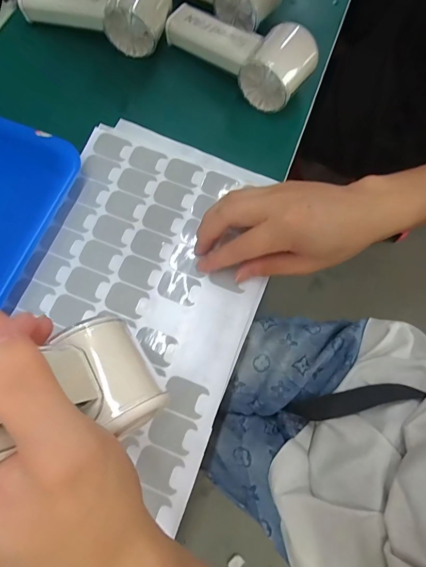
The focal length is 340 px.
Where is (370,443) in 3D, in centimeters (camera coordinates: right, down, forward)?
(15.4, 15.7, 35.2)

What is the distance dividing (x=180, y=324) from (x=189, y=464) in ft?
0.34

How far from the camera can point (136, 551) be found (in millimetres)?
133

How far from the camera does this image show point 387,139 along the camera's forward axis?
0.62m

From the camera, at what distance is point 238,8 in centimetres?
33.9

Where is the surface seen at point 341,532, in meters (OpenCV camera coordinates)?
(0.121, 0.236, 0.342)

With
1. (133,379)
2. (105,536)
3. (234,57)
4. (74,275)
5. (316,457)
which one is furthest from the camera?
(316,457)

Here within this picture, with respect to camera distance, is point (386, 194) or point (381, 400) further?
point (381, 400)

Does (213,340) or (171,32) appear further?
(171,32)

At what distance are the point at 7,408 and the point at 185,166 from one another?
0.867ft

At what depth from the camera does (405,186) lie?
0.28 metres

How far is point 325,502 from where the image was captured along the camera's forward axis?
1.136 ft

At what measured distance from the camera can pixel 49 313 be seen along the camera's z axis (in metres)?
0.27

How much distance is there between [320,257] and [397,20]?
0.39 meters

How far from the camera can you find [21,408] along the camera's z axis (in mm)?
108

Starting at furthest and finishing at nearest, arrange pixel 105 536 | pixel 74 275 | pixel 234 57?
pixel 234 57, pixel 74 275, pixel 105 536

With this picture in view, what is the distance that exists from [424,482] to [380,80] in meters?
0.54

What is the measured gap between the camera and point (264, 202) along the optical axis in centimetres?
25.5

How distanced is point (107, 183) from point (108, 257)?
7.3 centimetres

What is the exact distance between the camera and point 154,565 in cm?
13.7

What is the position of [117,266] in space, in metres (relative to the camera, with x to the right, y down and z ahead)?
(-0.083, -0.015, 0.291)

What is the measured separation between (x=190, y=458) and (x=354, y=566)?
0.23 meters

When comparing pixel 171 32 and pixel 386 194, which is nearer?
pixel 386 194
